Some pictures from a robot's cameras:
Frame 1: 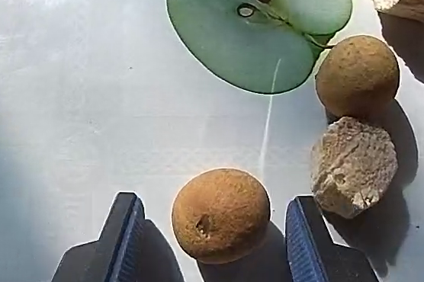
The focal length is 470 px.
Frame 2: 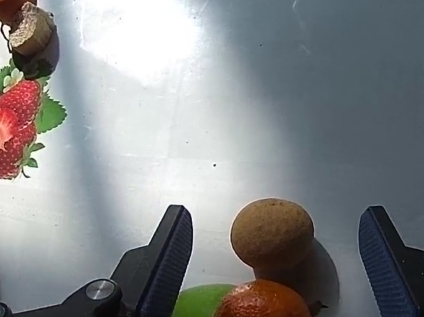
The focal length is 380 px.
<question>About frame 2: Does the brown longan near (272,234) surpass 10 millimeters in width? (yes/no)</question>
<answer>yes</answer>
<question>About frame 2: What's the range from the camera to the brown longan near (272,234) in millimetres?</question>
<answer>121 millimeters</answer>
